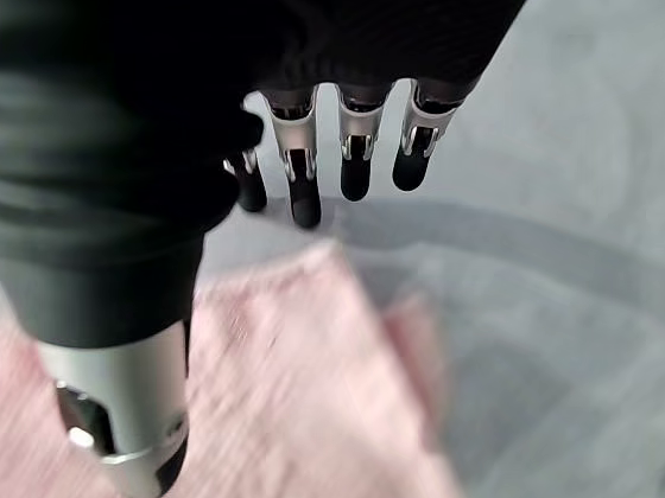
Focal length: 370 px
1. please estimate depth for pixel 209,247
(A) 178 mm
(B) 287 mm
A
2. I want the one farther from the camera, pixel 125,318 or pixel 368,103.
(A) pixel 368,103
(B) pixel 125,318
A
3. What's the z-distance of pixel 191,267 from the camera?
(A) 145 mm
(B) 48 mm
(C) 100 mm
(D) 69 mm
D
